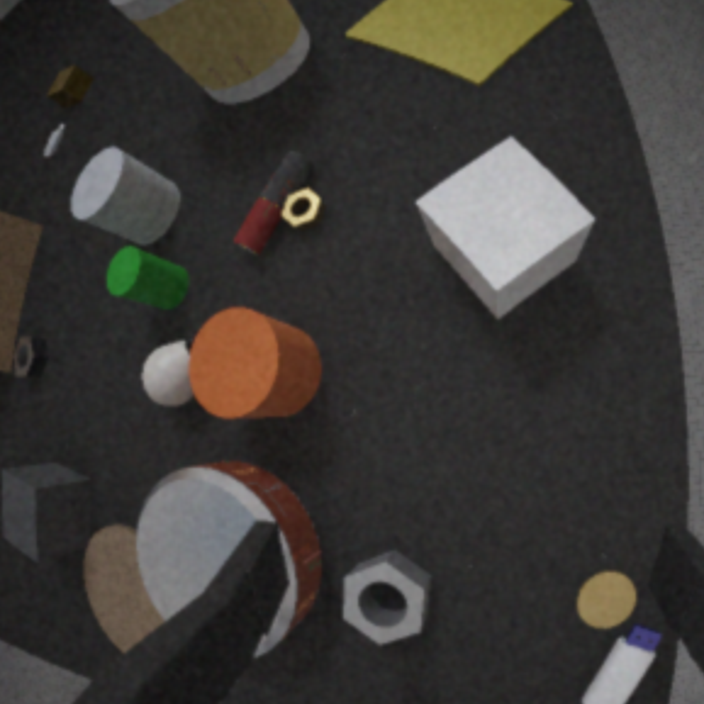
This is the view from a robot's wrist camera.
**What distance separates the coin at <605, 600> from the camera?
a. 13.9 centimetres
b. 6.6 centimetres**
a.

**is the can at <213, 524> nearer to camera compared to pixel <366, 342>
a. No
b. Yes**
b.

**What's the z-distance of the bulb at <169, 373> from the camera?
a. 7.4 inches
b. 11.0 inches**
a.

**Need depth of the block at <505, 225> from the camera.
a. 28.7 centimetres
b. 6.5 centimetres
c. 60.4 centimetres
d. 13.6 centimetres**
d.

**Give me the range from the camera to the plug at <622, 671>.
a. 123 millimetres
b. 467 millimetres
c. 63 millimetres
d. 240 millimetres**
a.

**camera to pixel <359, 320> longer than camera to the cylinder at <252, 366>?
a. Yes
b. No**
a.

